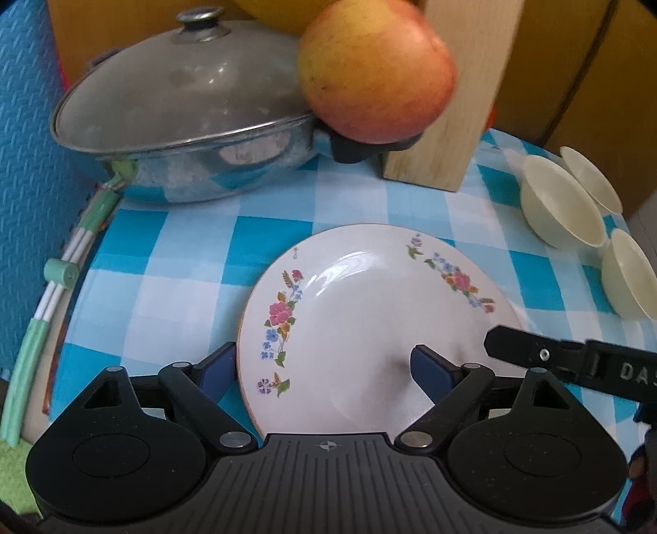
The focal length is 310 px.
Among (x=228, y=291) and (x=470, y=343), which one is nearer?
(x=470, y=343)

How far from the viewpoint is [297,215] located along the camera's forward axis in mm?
217

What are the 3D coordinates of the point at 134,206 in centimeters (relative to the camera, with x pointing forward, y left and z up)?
(20.5, 15.2, 5.6)

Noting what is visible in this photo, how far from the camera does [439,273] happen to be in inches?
7.10

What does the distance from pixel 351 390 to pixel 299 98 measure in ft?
0.525

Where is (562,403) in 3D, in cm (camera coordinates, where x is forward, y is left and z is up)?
(6.4, -7.0, -3.8)

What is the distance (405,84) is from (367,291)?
0.366 ft

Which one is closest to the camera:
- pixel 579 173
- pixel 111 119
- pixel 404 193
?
pixel 111 119

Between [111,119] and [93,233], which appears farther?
[93,233]

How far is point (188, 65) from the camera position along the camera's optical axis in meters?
0.147

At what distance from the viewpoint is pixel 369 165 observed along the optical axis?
25.3cm

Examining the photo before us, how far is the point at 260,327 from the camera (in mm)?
148

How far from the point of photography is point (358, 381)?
0.495 feet

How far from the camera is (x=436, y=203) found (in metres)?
0.242

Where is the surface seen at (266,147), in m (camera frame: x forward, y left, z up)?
(0.159, 0.033, 0.072)

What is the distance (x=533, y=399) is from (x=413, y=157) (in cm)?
20.7

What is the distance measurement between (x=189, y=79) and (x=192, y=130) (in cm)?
4.6

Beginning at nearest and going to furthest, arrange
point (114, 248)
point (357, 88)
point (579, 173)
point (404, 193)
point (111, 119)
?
point (357, 88)
point (111, 119)
point (114, 248)
point (404, 193)
point (579, 173)

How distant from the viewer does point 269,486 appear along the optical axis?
4.7 centimetres

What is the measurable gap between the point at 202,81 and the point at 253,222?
10.4 centimetres

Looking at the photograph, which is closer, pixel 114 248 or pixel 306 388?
pixel 306 388

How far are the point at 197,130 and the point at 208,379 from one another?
0.121 metres

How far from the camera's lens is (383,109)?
115 millimetres
